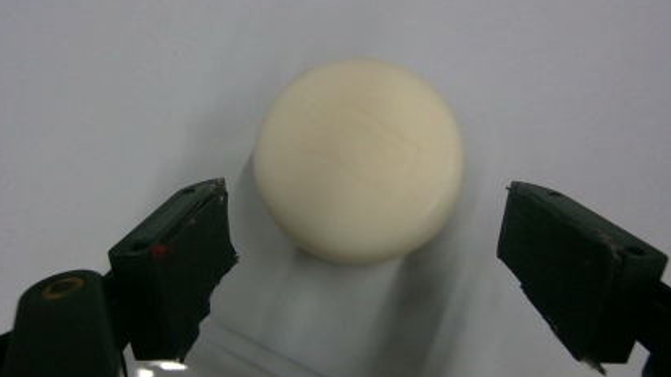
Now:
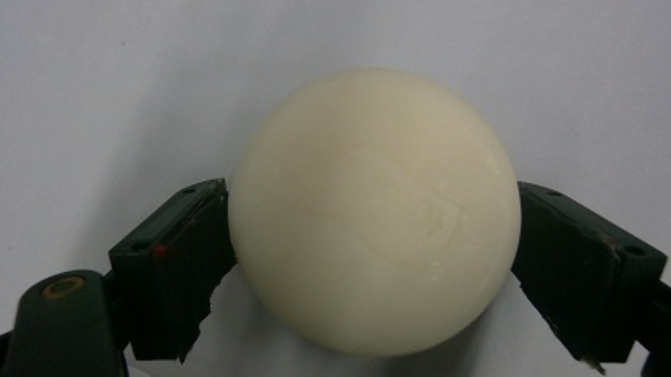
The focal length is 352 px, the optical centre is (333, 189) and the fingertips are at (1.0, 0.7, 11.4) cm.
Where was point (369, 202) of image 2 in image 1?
[353, 145]
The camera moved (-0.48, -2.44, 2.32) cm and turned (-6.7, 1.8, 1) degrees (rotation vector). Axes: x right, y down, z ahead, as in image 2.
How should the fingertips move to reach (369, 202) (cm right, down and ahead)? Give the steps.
In image 1: (353, 145)
Lens distortion: small
Corrected for the turn = (353, 145) rotated by (6.7, -1.8, -1) degrees = (341, 102)
Parallax in y = 102 - 202 = -100 px
Pixels from centre = 102 - 189 = -87 px
Depth = (focal length × move down - pixels from centre × move ahead) / parallax = (352 × (-2.44) - (-87) × 2.32) / (-100) = (-858.88 - (-201.84)) / (-100) = -657.04 / (-100) = 6.6 cm
Right of the camera = (x - centre x) × depth / focal length = (369 - 333) × 6.6 / 352 = 0.7 cm
Down from the camera = (y - centre y) × depth / focal length = (202 - 189) × 6.6 / 352 = 0.2 cm
From the fingertips = (right, down, depth) - fingertips = (0.7, 0.2, 6.6) - (1.0, 0.7, 11.4) = (-0.3, -0.5, -4.8) cm
Is that point where the fingertips would close? no
